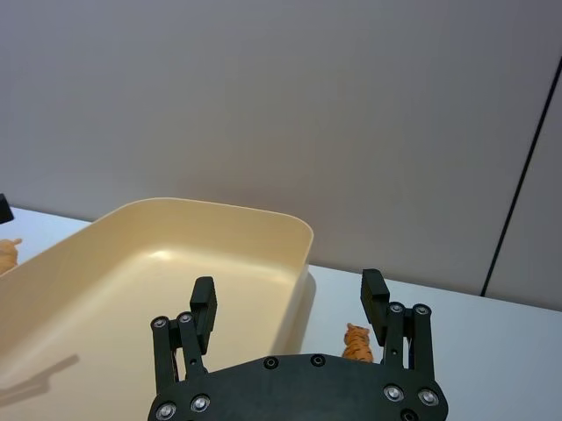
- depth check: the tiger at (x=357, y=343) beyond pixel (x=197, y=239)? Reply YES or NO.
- NO
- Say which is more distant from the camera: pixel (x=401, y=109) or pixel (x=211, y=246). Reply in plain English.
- Of pixel (x=401, y=109) and pixel (x=211, y=246), the one farther from the camera is pixel (x=211, y=246).
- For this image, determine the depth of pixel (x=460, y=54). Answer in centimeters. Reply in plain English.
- The scene depth at pixel (x=460, y=54) is 30.8 cm.
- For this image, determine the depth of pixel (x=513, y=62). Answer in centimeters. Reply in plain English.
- Pixel (x=513, y=62) appears at a camera distance of 30.1 cm.
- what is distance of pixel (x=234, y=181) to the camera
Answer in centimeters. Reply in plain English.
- Pixel (x=234, y=181) is at a depth of 44.7 cm.
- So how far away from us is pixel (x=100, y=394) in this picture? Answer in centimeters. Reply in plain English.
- In this image, the depth of pixel (x=100, y=394) is roughly 28.3 cm.
